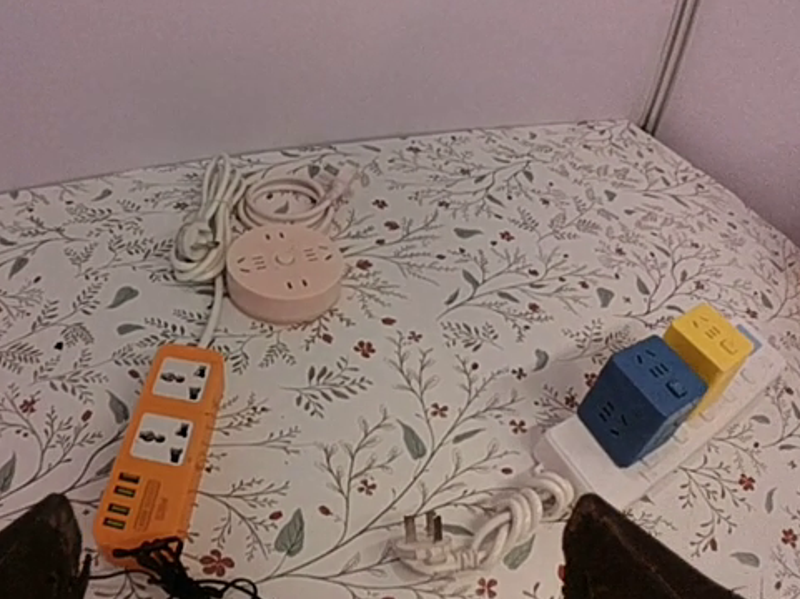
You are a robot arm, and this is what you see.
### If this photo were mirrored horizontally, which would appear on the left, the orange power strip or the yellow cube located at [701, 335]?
The yellow cube

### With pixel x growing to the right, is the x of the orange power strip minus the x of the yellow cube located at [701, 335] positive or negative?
Negative

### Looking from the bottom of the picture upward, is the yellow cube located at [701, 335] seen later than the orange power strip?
Yes

